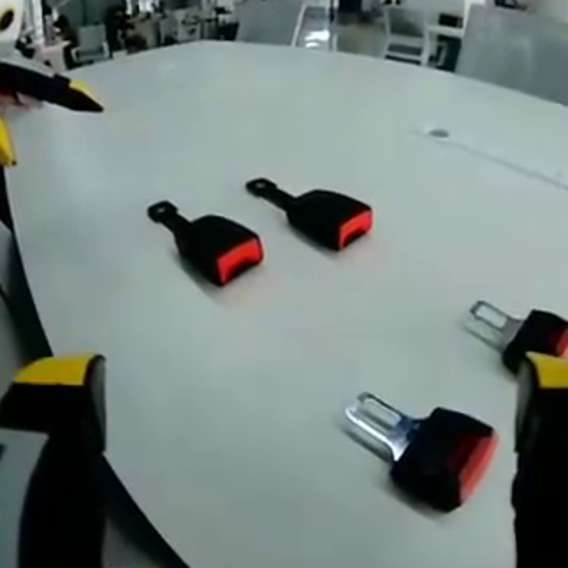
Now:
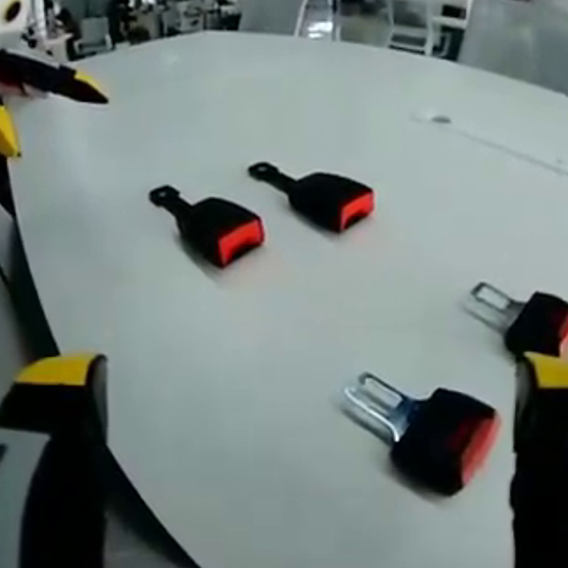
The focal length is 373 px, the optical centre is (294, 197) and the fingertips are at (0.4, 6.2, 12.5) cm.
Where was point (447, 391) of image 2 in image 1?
[446, 410]
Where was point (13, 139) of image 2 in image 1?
[8, 148]
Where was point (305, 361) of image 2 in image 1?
[304, 380]
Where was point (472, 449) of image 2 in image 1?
[469, 468]
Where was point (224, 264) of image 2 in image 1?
[222, 283]
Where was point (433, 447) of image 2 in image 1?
[432, 466]
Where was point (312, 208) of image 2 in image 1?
[310, 226]
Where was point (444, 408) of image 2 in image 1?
[442, 427]
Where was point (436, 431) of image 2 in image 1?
[435, 450]
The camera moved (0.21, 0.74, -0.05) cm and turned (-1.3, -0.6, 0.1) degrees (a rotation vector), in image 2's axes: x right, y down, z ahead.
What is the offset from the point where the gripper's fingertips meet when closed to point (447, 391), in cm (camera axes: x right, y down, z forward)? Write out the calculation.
In image 1: (446, 410)
Lens distortion: too large to triangulate
Estimated depth ~ 16.8 cm
Right of the camera ~ 8.2 cm
Down from the camera ~ 10.4 cm
Offset = (right, down, depth) - fingertips = (8.2, 10.4, 16.8) - (0.4, 6.2, 12.5) = (7.8, 4.2, 4.3) cm
Between the fingers? no
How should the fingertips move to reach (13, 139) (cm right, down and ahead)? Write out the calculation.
In image 1: (8, 148)
Lens distortion: too large to triangulate
Estimated depth ~ 21.3 cm
Right of the camera ~ -20.6 cm
Down from the camera ~ -4.2 cm
Offset = (right, down, depth) - fingertips = (-20.6, -4.2, 21.3) - (0.4, 6.2, 12.5) = (-21.0, -10.4, 8.8) cm
Between the fingers? no
